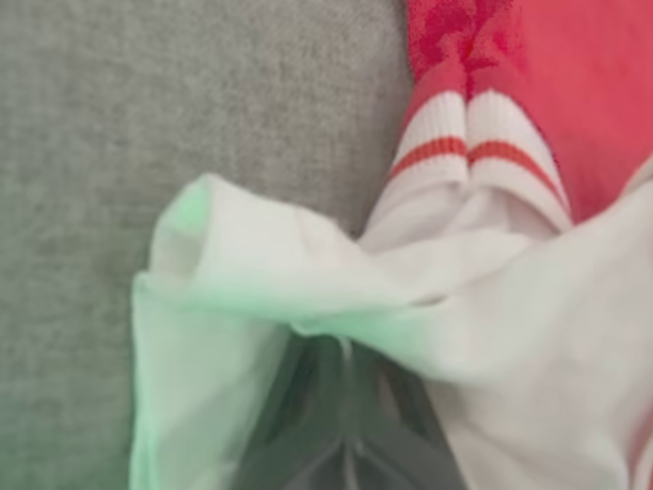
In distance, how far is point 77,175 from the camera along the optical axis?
3.64 inches

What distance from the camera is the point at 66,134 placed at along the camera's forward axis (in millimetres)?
92

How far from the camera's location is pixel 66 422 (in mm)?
89

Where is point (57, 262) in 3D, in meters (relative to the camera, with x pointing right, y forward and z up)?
(-0.033, 0.090, -0.002)

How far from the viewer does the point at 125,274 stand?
0.313 feet

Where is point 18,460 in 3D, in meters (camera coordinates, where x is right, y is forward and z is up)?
(-0.036, 0.085, -0.025)

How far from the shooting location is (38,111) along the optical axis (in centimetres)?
9.0

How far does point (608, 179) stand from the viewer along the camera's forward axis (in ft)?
0.507

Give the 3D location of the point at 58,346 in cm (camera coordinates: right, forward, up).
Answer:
(-3.3, 8.9, -1.2)

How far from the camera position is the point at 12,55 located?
0.088m

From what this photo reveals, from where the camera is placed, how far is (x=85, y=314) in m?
0.091

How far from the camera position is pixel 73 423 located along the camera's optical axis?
0.089 meters
